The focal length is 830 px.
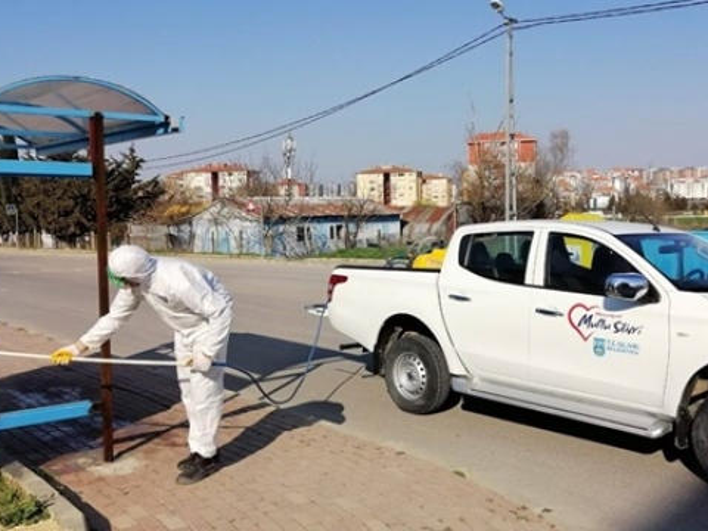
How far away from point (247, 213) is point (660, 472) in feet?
137

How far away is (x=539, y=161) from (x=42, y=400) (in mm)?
36723

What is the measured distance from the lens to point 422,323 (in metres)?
7.39

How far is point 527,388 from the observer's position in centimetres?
645

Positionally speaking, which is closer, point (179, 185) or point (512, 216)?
point (512, 216)

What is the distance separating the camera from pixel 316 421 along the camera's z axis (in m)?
7.18

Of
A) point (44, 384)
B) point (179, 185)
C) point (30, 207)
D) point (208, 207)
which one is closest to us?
point (44, 384)

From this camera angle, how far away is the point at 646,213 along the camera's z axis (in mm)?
42154

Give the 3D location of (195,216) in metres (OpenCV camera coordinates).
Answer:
(-10.04, -3.13, 52.52)

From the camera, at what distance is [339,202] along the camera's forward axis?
52169 millimetres

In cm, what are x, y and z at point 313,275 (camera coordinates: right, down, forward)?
(-124, 29, 2525)

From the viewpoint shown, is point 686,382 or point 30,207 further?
point 30,207

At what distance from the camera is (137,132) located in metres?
7.02

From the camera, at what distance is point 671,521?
4.87 metres

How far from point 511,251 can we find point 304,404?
8.35 feet

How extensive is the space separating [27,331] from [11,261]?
28.7 m

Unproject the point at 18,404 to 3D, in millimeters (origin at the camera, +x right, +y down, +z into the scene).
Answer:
(-3126, 1299, 7741)

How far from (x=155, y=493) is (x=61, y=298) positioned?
15122 mm

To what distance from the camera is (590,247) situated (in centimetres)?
634

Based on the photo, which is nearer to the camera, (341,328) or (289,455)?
(289,455)

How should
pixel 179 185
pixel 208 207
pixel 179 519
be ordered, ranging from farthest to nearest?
pixel 179 185
pixel 208 207
pixel 179 519

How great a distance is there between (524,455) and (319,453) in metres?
1.53

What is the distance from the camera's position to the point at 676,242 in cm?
644
